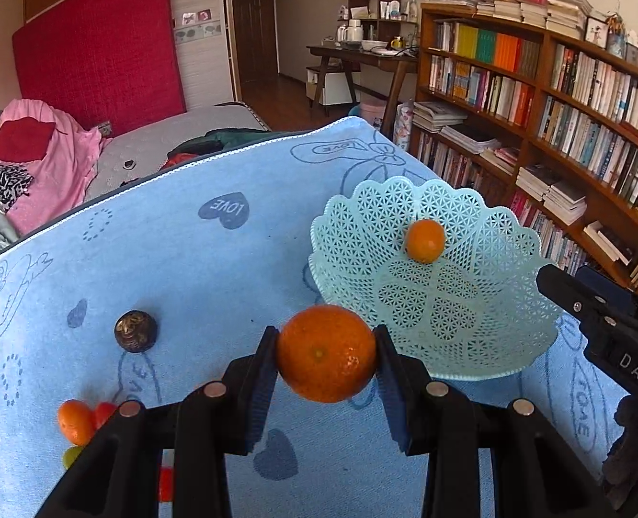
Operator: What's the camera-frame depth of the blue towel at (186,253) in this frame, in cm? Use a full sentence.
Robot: Along the camera's viewing axis, the blue towel at (186,253) is 29.4 centimetres out.
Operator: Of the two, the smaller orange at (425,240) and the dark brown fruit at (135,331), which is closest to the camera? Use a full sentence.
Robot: The nearer to the camera, of the smaller orange at (425,240) and the dark brown fruit at (135,331), is the dark brown fruit.
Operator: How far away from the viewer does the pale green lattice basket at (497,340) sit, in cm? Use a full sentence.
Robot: The distance between the lens and the pale green lattice basket at (497,340) is 19.8 centimetres.
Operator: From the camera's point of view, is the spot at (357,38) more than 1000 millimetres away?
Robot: Yes
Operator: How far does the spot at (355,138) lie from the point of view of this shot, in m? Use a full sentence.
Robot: The range from the camera to the spot at (355,138) is 0.453 metres.
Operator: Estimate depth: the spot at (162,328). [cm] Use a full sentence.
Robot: The spot at (162,328) has a depth from the camera of 23.3 centimetres.
